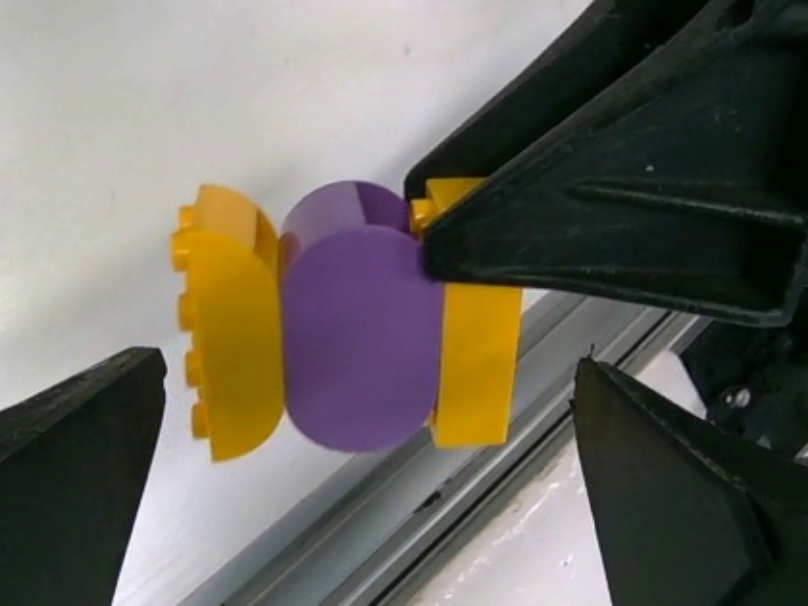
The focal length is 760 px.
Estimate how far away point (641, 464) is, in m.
0.11
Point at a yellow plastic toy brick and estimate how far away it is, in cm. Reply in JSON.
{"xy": [226, 243], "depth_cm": 16.4}
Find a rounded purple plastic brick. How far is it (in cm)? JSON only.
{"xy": [362, 308], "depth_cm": 17.4}
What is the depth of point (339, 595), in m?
0.33
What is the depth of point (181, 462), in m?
0.29
